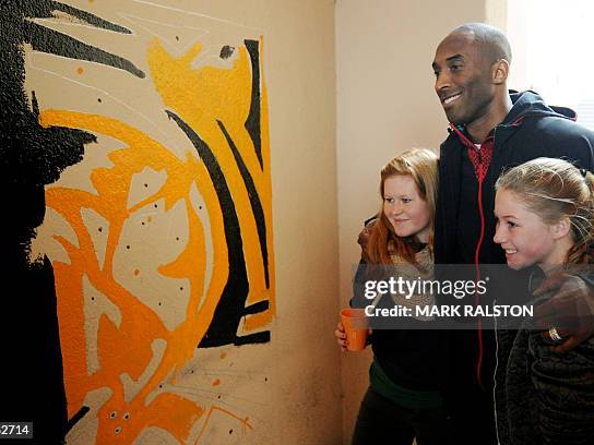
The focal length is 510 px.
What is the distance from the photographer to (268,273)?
1.83 m

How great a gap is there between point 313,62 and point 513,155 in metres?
0.98

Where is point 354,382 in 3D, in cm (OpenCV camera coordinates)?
(27, 75, 236)

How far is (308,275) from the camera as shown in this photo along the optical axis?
6.90 feet

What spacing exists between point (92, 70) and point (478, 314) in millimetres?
1263

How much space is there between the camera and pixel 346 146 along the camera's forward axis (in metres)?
2.28

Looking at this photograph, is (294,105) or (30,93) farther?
(294,105)

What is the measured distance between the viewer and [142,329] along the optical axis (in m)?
1.36

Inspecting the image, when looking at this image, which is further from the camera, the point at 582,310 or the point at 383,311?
the point at 383,311

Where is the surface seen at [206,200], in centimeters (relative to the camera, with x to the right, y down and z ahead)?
(-28, -7, 154)

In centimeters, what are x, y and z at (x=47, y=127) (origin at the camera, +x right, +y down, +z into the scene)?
(-55, -21, 110)

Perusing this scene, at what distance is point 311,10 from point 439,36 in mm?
521

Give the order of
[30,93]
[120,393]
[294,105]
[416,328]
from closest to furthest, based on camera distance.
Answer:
[30,93] < [120,393] < [416,328] < [294,105]

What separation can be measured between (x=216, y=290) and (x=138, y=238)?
352mm

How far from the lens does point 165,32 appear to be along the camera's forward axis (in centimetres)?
139

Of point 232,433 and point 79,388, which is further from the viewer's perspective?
point 232,433

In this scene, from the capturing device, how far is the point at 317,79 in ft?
6.97

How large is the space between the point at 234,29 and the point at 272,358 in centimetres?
116

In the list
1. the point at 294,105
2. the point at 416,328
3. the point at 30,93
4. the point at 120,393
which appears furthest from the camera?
the point at 294,105

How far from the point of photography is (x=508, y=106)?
1.51 metres

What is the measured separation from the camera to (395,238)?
5.39ft

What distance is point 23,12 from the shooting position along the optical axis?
1.05 m

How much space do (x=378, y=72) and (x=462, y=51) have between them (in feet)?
2.38
